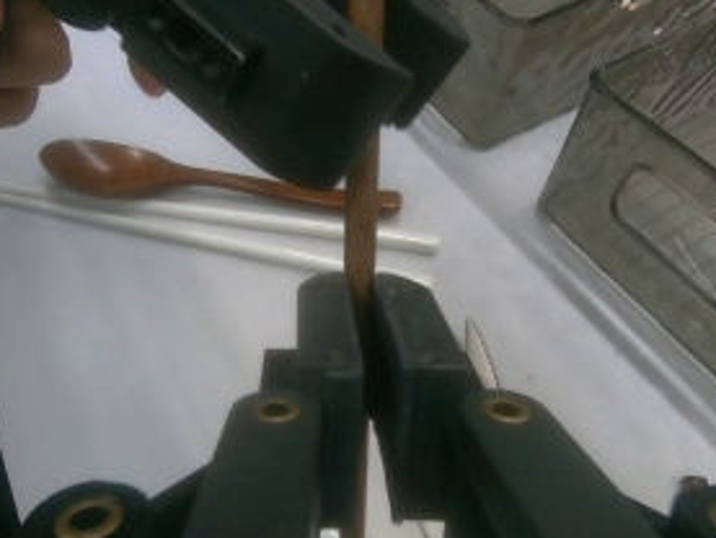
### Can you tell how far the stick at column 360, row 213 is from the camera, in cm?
Looks like 8.9 centimetres.

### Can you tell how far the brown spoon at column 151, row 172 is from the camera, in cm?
Looks like 27.6 centimetres.

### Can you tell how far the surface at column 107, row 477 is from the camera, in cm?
Looks like 20.8 centimetres.

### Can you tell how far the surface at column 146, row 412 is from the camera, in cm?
Looks like 22.2 centimetres.

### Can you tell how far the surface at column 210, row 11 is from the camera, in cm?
Looks like 7.4 centimetres.

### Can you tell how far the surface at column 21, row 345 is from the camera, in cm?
Looks like 23.6 centimetres.

